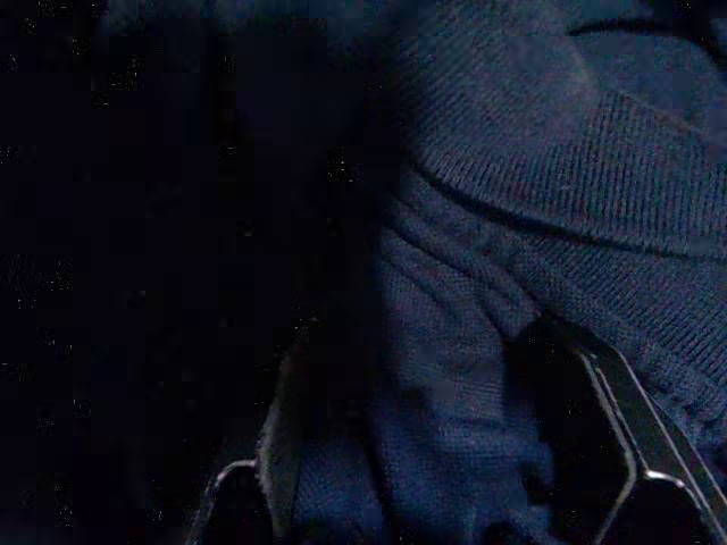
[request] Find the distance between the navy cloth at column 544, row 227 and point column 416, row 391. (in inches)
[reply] 1.5in
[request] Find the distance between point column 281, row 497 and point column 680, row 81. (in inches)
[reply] 4.2in
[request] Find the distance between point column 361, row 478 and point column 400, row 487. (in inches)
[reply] 0.3in
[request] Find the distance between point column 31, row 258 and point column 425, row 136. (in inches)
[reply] 3.2in
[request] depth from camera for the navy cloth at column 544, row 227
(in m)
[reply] 0.084m
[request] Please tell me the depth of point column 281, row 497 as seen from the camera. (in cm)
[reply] 7.4cm
